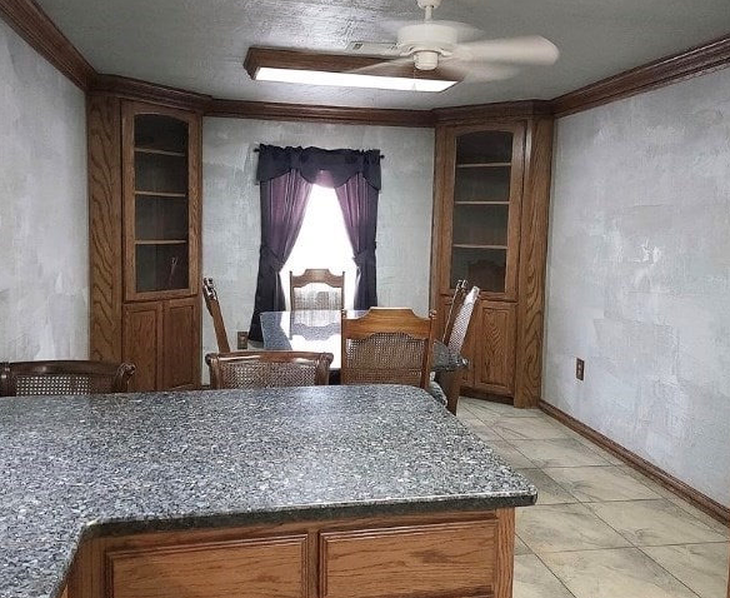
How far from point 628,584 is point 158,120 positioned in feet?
13.1

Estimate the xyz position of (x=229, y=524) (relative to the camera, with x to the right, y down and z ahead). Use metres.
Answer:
(-0.24, 0.40, 1.28)

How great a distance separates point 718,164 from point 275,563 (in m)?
3.03

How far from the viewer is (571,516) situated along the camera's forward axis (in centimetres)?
346

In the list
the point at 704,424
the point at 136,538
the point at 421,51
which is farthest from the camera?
the point at 704,424

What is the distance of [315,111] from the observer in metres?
5.44

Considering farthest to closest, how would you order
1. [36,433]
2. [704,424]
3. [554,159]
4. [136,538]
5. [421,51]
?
[554,159], [704,424], [421,51], [36,433], [136,538]

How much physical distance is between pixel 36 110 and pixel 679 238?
127 inches

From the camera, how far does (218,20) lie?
126 inches

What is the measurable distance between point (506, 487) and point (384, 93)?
3.81m

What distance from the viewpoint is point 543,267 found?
5336 millimetres

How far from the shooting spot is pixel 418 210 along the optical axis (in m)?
5.81

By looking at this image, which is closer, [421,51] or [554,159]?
[421,51]

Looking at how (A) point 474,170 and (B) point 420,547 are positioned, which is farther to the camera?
(A) point 474,170

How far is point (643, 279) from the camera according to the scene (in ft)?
13.4

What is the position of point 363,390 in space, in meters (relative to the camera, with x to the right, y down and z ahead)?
(-0.01, 0.27, 2.16)

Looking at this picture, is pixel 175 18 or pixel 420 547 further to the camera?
pixel 175 18

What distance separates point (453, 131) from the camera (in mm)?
5558

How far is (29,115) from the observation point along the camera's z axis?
3269 millimetres

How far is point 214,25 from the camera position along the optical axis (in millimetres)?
3291

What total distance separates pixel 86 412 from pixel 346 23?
6.76 ft

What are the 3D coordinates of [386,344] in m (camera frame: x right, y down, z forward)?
(0.09, 0.18, 2.86)

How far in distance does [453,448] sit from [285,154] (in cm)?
416
